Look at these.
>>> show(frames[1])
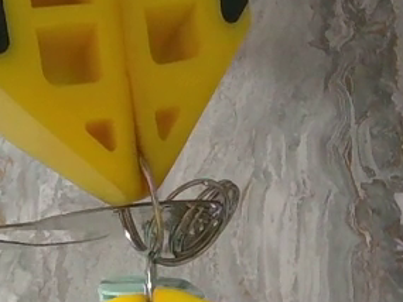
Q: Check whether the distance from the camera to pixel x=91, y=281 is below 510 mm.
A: yes
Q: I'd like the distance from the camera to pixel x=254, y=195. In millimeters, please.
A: 386 mm
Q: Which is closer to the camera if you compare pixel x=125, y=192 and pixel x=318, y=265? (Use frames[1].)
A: pixel x=125, y=192
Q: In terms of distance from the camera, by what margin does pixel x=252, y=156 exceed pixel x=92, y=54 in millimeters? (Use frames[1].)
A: 300 mm
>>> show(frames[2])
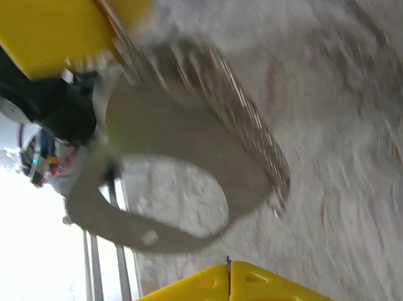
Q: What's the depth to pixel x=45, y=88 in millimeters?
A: 358 mm
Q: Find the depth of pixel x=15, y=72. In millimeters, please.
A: 336 mm
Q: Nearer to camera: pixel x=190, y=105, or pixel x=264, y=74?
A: pixel x=190, y=105
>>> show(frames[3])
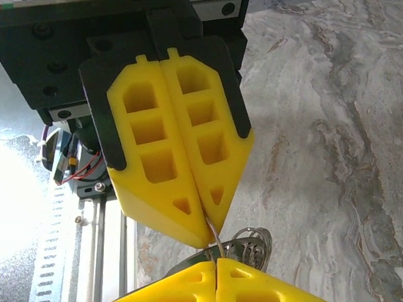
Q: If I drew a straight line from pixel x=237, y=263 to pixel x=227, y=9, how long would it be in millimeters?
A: 111 mm
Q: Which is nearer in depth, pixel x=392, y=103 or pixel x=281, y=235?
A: pixel x=281, y=235
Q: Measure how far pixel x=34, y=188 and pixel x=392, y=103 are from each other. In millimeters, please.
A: 539 mm
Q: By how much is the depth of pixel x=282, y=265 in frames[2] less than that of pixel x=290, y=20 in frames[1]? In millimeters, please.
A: 164 mm
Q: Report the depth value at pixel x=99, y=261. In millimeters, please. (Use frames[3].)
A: 366 mm
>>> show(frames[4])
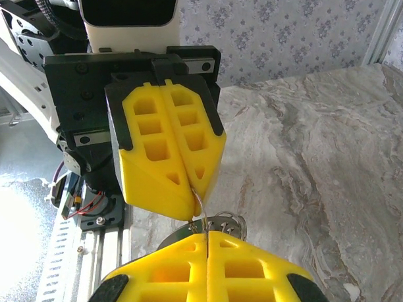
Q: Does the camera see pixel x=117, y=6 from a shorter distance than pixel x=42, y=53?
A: yes
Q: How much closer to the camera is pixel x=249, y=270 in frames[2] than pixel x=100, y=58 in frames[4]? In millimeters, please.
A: 48 mm
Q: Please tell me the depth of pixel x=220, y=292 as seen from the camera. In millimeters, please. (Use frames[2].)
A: 73 mm
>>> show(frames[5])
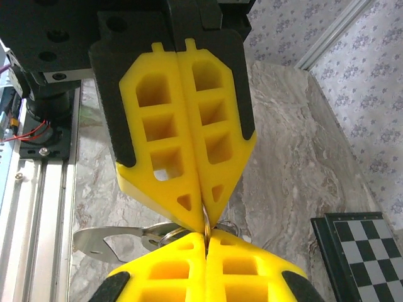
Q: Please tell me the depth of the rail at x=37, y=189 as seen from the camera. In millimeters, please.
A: 372 mm
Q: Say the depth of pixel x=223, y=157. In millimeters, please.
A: 93 mm
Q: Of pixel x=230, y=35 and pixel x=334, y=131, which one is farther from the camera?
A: pixel x=334, y=131
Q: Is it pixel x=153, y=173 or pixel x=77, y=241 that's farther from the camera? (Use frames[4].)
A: pixel x=77, y=241
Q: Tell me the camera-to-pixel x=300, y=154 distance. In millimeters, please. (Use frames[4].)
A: 503 mm
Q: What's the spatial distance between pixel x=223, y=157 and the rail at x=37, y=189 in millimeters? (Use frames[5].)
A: 385 mm
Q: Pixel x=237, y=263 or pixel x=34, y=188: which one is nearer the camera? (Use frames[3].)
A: pixel x=237, y=263
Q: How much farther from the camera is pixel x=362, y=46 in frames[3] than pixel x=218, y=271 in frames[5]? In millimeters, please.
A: 443 mm
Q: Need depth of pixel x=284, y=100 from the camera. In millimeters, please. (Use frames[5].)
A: 716 mm
